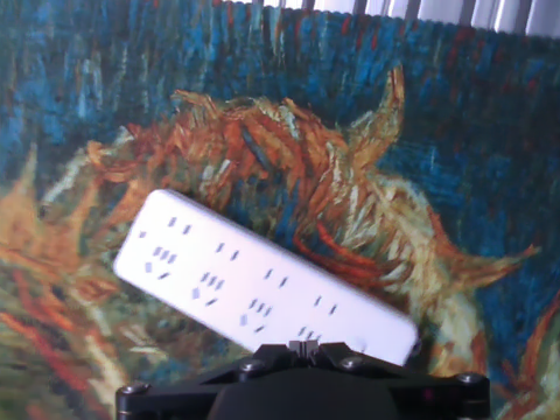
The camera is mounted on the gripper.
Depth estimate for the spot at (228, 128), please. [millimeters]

Close to 422 mm.

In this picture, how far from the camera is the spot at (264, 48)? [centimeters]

The camera is 41.5 cm from the spot at (264, 48).

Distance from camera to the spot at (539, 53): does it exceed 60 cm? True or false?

false

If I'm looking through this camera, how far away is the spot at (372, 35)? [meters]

That's 0.399 m.

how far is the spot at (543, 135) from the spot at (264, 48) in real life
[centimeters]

Straight line: 22.1 cm.

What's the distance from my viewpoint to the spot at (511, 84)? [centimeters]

Estimated at 38.1 cm.

